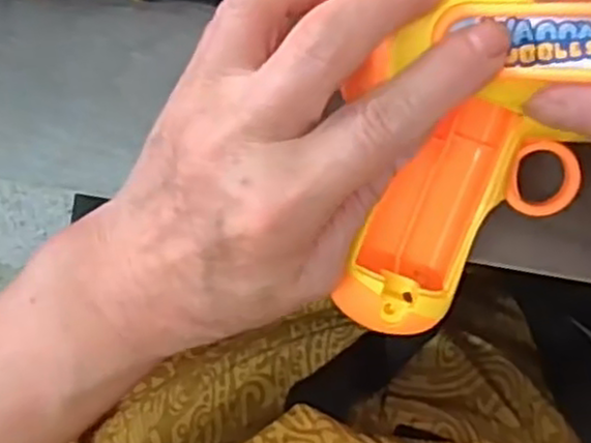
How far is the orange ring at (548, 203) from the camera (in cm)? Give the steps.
Edge pixels: (543, 139), (543, 217)
Actual span ≈ 2.4 cm
Span in pixels = 217 − 139 = 78 px
Focal length ≈ 740 px
Distance = focal length × actual span / span in pixels = 740 × 2.4 / 78 = 22.8 cm
